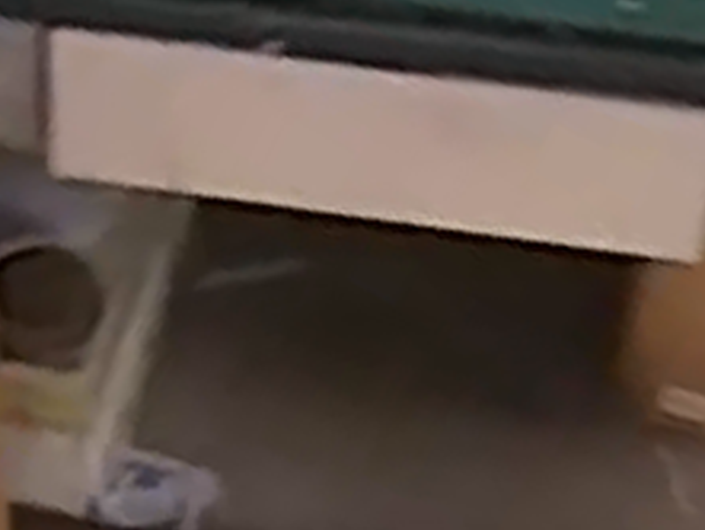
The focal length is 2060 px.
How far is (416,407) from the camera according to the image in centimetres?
207.2

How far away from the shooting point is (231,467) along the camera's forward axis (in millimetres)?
2065

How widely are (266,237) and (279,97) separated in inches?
30.12

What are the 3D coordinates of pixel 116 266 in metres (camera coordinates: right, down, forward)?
(-0.212, 0.001, 1.848)

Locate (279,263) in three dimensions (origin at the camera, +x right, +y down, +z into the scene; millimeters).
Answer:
(-76, -2, 2128)

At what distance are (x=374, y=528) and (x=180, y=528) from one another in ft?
0.85

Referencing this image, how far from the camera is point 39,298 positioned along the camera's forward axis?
165.7 centimetres

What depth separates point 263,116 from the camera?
1.35 m

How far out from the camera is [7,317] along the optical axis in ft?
5.32

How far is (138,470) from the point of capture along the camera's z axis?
186.9 centimetres

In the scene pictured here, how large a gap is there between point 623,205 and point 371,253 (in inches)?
30.25

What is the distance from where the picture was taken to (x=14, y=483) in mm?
1743

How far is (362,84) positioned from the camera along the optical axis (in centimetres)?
134.9

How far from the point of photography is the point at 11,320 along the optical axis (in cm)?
162.4

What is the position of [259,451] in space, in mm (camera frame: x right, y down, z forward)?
(-94, 190, 2092)
